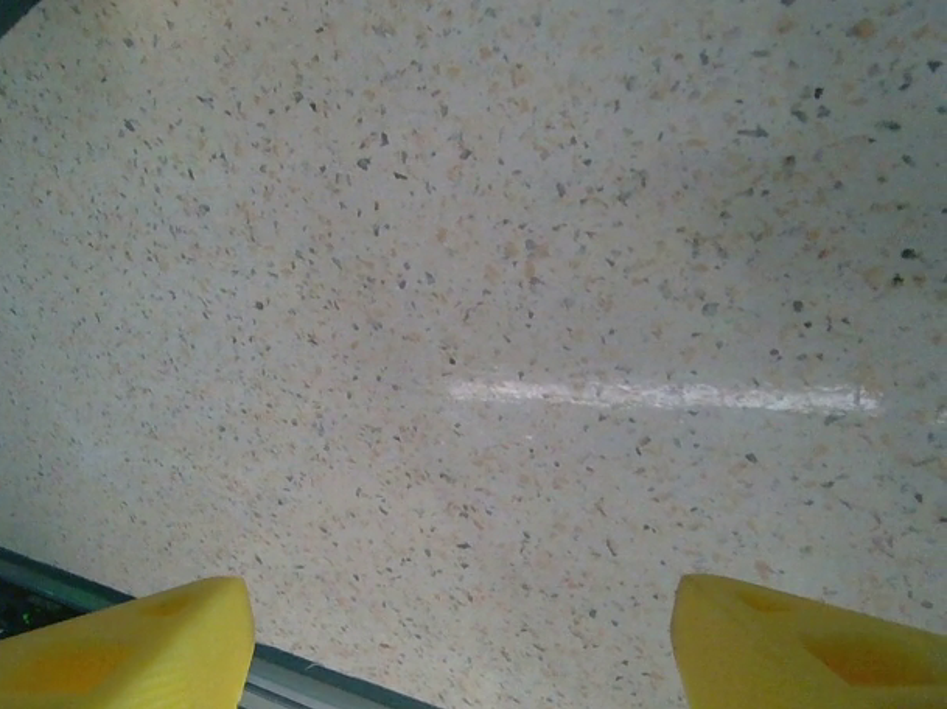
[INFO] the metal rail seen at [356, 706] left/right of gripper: left
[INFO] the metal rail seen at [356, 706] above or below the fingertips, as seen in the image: below
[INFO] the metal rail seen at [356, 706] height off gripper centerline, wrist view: 211 mm down
